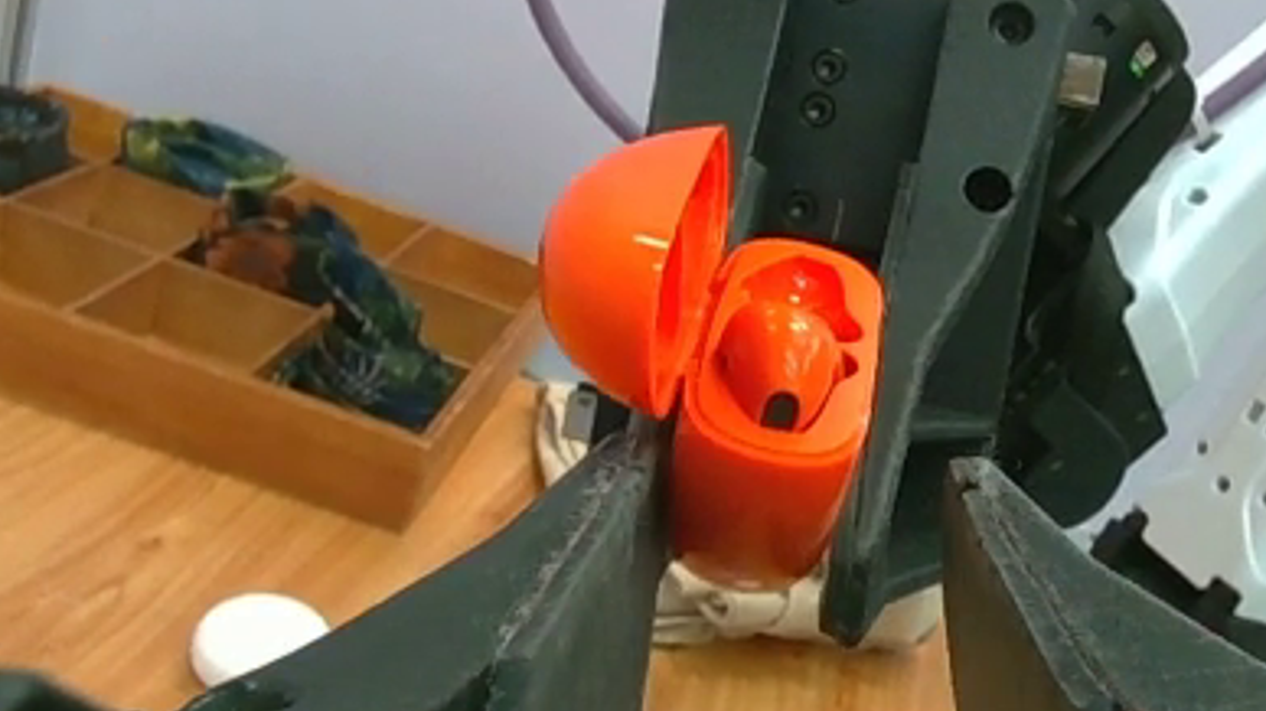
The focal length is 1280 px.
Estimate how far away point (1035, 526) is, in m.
0.12
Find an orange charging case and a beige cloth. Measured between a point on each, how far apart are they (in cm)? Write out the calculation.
Orange charging case: at (755, 337), depth ≈ 13.9 cm
Beige cloth: at (696, 611), depth ≈ 58.4 cm
Offset in the image plane ≈ 14.0 cm
Depth offset = 58.4 − 13.9 = 44.5 cm
Straight-line distance = √(offset in the image plane² + depth offset²) = √(14.0² + 44.5²) = 46.7 cm
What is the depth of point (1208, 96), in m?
0.38
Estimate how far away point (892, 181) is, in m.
0.23
